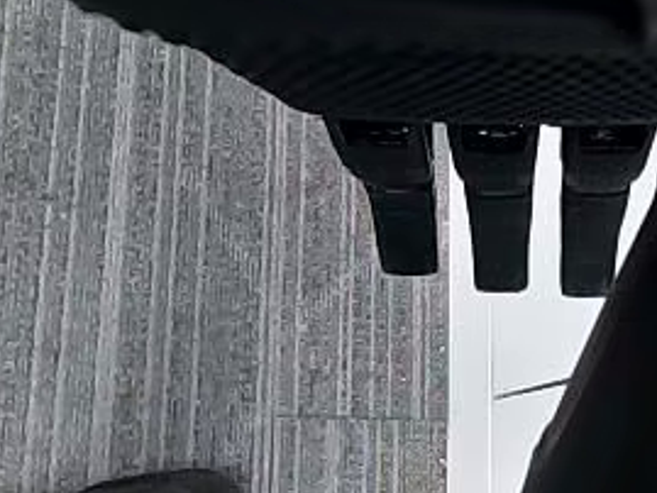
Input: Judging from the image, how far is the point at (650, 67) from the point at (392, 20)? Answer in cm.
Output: 2.2 cm
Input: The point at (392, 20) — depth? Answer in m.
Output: 0.056 m
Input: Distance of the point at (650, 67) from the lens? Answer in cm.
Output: 5.9 cm
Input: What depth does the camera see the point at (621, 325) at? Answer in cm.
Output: 4.9 cm
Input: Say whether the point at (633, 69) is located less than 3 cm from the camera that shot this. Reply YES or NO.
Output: NO
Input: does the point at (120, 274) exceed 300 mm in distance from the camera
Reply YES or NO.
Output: YES
